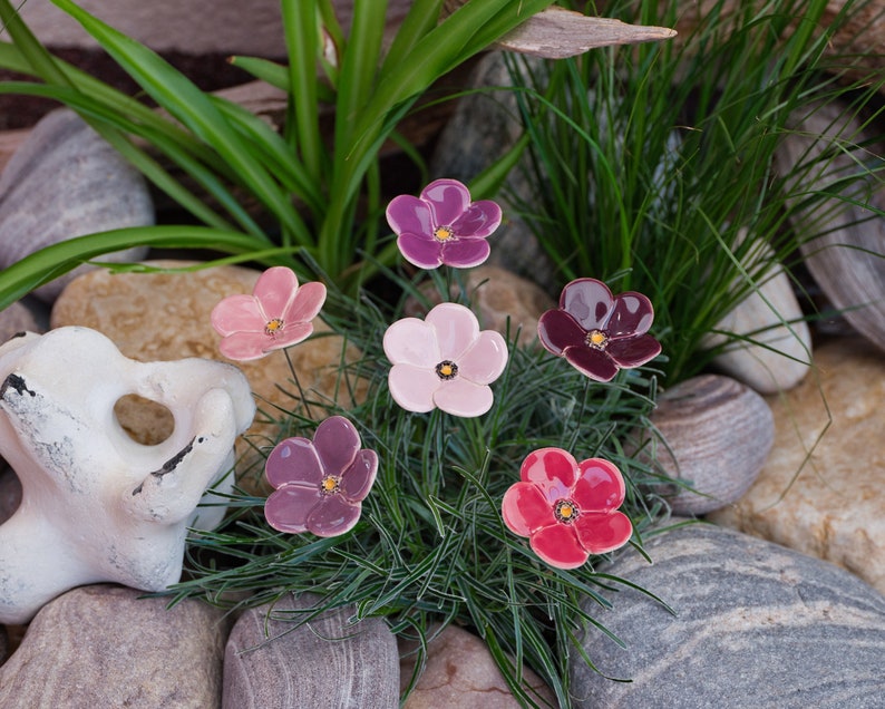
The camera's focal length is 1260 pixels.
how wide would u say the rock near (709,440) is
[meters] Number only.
0.058
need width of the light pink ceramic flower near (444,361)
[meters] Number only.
0.043
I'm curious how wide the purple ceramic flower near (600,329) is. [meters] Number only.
0.045
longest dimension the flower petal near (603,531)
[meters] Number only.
0.020
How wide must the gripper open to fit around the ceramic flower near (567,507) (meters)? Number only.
0.046
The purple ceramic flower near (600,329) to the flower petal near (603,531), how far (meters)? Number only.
0.075
